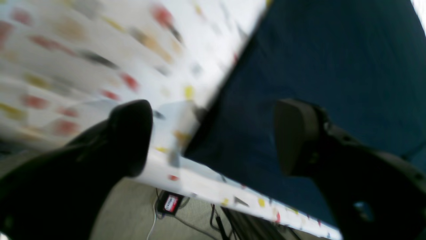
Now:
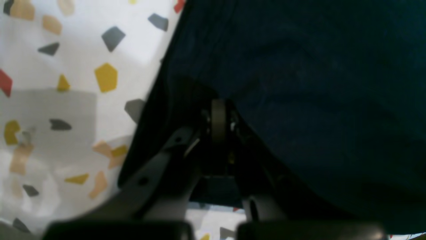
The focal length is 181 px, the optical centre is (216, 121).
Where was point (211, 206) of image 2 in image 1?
[231, 179]
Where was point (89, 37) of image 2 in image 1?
[185, 70]
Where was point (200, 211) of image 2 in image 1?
[224, 181]
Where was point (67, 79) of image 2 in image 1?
[168, 91]
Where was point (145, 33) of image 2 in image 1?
[213, 71]
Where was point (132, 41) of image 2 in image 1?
[206, 75]
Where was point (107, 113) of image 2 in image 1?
[184, 113]
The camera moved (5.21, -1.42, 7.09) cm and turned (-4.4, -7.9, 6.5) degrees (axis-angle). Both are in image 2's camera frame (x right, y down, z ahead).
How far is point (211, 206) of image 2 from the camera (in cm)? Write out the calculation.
In image 1: (231, 179)
Lens distortion: small
Corrected for the turn = (231, 179) rotated by (4.4, 7.9, -6.5) degrees = (262, 162)
Shift in x = 262 - 211 = 51 px
Pixels from centre = 262 - 216 = 46 px
Depth = (focal length * move right - pixels from centre * move ahead) / shift = (181 * 5.21 - 46 * 7.09) / 51 = (943.01 - 326.14) / 51 = 616.87 / 51 = 12.1 cm
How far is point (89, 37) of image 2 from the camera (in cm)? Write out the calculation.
In image 1: (185, 70)
Lens distortion: small
Corrected for the turn = (185, 70) rotated by (4.4, 7.9, -6.5) degrees = (203, 58)
Shift in x = 203 - 89 = 114 px
Pixels from centre = 203 - 216 = -13 px
Depth = (focal length * move right - pixels from centre * move ahead) / shift = (181 * 5.21 - (-13) * 7.09) / 114 = (943.01 - (-92.17)) / 114 = 1035.18 / 114 = 9.1 cm
